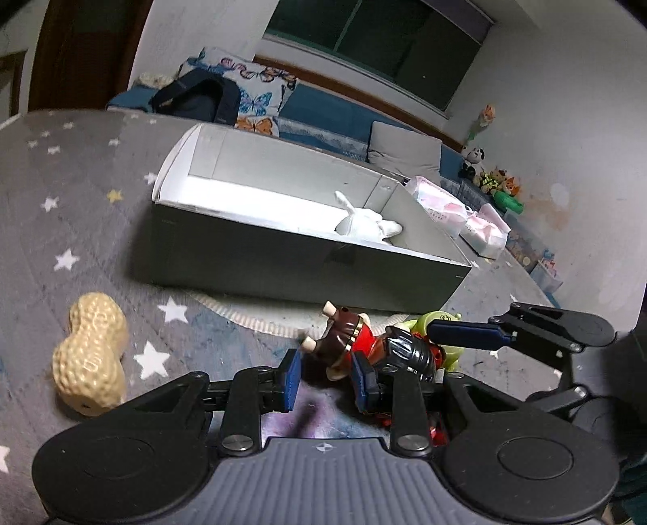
Which is nearer in depth, the dark backpack near (194,101) or the white plush toy near (364,228)? Answer in a sentence. I'd say the white plush toy.
Need to know the nearer one: the peanut-shaped toy near (91,355) or the surface at (549,136). Tell me briefly. The peanut-shaped toy near (91,355), it seems.
closest to cam between the surface at (193,213) and the surface at (198,280)? Answer in a sentence. That's the surface at (193,213).
what is the distance from camera to the surface at (407,139) minus the distance to the surface at (148,363)
Tell me briefly. About 1755 millimeters further away.
Report the depth value at the surface at (176,123). Tell me briefly. 460 millimeters, roughly.
